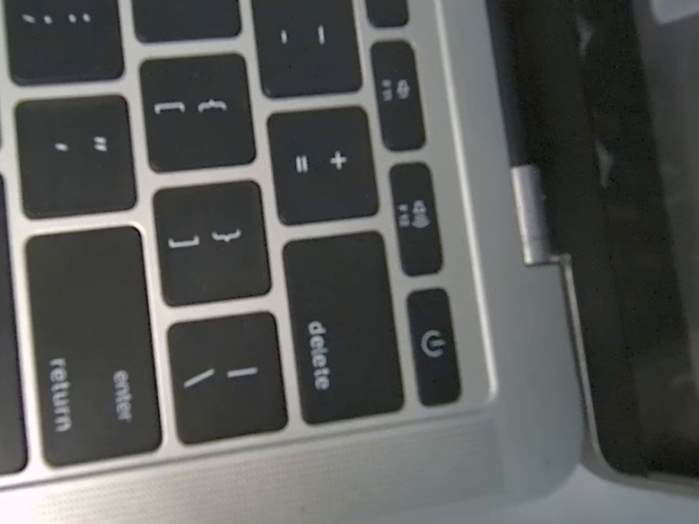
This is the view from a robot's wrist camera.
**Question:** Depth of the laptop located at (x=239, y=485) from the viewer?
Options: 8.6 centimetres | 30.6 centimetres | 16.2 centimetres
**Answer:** 8.6 centimetres

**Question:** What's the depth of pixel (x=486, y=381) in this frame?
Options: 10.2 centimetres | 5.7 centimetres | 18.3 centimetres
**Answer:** 10.2 centimetres

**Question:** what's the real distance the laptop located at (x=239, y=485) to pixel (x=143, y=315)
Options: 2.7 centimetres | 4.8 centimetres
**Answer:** 2.7 centimetres

